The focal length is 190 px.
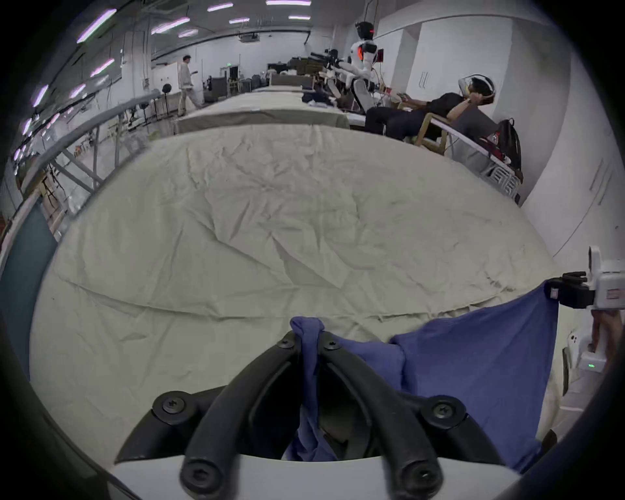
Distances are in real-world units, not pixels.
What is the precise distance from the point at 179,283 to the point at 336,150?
1.601 ft

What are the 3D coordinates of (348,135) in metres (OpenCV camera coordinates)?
(0.134, -0.431, 0.596)

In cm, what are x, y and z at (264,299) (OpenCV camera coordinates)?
(-5.3, 5.3, 19.3)

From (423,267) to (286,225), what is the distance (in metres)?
0.21

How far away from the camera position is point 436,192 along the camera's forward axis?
0.41 metres

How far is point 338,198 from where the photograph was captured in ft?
1.05

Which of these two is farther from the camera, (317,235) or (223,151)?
(223,151)

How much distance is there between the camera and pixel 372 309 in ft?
0.66

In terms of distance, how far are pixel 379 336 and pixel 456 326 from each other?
0.378ft

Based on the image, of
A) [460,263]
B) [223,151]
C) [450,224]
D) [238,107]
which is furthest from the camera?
[238,107]

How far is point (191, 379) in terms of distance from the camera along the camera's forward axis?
12.7cm

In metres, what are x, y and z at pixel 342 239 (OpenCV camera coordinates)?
(0.042, -0.016, 0.261)

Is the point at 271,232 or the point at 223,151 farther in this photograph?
the point at 223,151

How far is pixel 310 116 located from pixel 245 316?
114.7 cm

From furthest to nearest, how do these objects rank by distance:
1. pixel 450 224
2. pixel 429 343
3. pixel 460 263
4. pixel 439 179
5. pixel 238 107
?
pixel 238 107
pixel 439 179
pixel 450 224
pixel 460 263
pixel 429 343

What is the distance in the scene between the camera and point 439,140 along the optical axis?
1.10 meters

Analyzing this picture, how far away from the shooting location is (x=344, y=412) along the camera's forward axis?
5.6 cm

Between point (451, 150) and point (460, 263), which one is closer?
point (460, 263)

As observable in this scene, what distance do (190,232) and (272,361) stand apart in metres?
0.24

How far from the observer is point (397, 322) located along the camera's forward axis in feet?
0.63

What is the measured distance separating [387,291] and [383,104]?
3519mm

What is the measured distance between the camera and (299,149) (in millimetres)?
449

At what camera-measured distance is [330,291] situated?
21.0cm
